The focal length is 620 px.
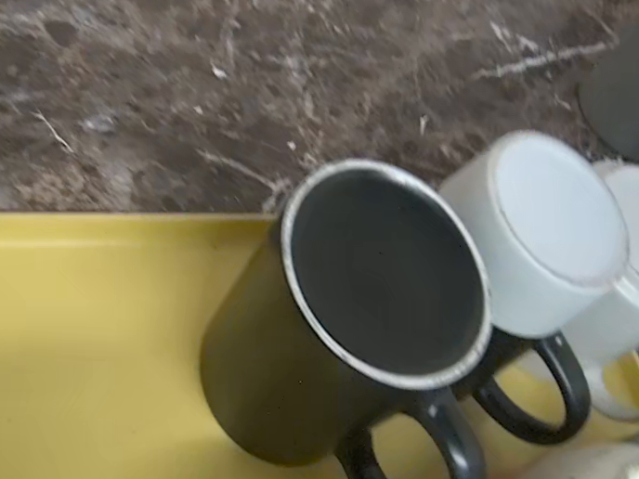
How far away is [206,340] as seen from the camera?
0.263m

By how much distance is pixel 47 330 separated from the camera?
0.801 feet

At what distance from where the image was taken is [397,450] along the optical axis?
29.0 centimetres

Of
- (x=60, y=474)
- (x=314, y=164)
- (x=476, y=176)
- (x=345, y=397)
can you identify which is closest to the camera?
(x=345, y=397)

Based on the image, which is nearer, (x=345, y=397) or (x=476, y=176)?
(x=345, y=397)

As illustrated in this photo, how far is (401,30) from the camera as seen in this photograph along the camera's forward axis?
458 mm

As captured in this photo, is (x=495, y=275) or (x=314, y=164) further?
(x=314, y=164)

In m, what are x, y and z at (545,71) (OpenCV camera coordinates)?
(0.168, -0.114, 0.513)

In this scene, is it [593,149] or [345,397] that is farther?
[593,149]

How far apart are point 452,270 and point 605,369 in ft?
0.655

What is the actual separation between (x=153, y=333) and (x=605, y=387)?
237mm

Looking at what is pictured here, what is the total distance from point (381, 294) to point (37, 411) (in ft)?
0.453

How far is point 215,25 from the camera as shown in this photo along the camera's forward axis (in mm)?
381

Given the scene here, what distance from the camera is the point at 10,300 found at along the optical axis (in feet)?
0.797

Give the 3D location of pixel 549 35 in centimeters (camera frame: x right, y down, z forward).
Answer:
(17.8, -14.6, 53.9)

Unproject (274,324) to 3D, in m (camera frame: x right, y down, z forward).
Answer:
(-0.015, 0.027, 0.201)

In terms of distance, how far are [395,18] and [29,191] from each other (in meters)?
0.287

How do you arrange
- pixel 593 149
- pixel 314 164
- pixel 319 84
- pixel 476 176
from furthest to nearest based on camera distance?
pixel 593 149
pixel 319 84
pixel 314 164
pixel 476 176

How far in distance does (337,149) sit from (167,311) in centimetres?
14.9

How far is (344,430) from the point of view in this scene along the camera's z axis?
0.224m

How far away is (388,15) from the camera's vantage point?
0.462 meters

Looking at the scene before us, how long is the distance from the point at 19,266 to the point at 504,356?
0.210 metres

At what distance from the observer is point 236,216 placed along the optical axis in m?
0.301
